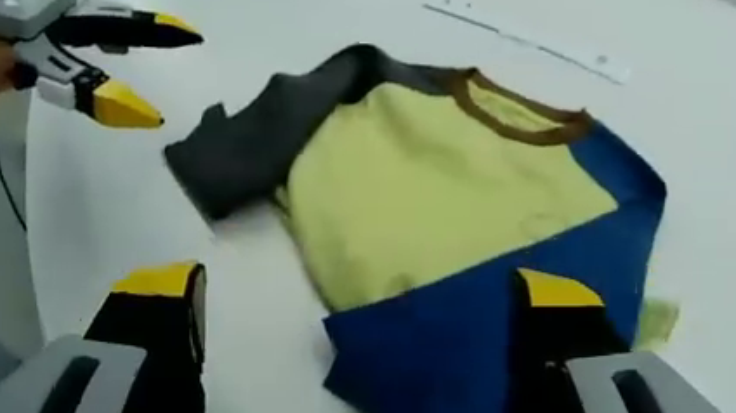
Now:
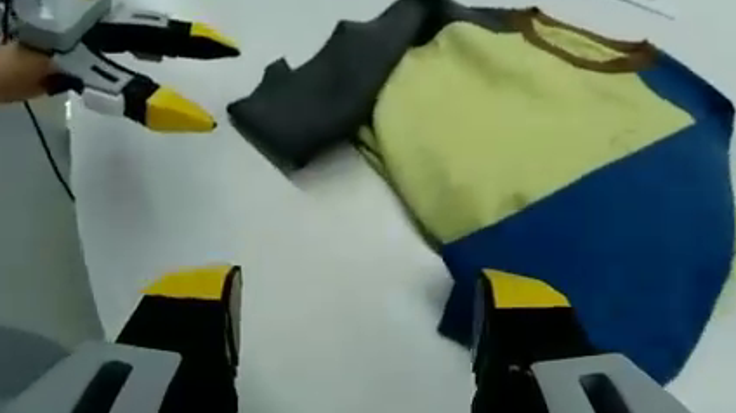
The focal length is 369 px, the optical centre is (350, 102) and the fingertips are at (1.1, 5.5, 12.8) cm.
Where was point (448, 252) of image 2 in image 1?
[332, 323]
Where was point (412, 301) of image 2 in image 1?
[302, 356]
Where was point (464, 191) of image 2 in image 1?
[357, 265]
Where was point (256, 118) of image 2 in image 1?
[186, 164]
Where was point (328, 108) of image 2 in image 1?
[250, 164]
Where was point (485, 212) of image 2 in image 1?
[373, 289]
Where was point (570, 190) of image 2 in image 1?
[461, 276]
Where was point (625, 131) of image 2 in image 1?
[538, 214]
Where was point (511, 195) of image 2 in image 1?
[397, 275]
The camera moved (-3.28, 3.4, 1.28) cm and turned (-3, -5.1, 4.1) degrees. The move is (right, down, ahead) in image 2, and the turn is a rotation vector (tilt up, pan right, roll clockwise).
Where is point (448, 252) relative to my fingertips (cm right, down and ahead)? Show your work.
In image 1: (332, 323)
Lens distortion: too large to triangulate
Estimated depth ≈ 15.2 cm
Right of the camera ≈ 4.4 cm
Down from the camera ≈ 6.7 cm
Offset = (right, down, depth) - fingertips = (4.4, 6.7, 15.2) - (1.1, 5.5, 12.8) = (3.3, 1.2, 2.4) cm
Would the fingertips close on that exact spot? no
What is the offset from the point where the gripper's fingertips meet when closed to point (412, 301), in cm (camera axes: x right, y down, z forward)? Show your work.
In image 1: (302, 356)
Lens distortion: too large to triangulate
Estimated depth ≈ 16.9 cm
Right of the camera ≈ 3.2 cm
Down from the camera ≈ 10.2 cm
Offset = (right, down, depth) - fingertips = (3.2, 10.2, 16.9) - (1.1, 5.5, 12.8) = (2.1, 4.7, 4.1) cm
Would the fingertips close on that exact spot? no
